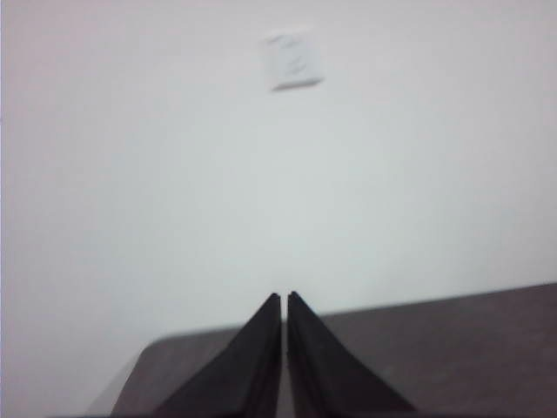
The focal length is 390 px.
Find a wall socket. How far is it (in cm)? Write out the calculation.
Position in the image: (294, 58)
Edge pixels: (285, 30), (297, 88)
Size in pixels = sqrt((297 - 285)^2 + (88 - 30)^2) = 59 px
Actual size ≈ 10.3 cm
Depth = focal length * actual size / size in pixels = 390 * 10.3 / 59 = 68.1 cm
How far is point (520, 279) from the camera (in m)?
0.83
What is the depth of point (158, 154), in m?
0.72
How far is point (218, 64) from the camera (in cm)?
70.2
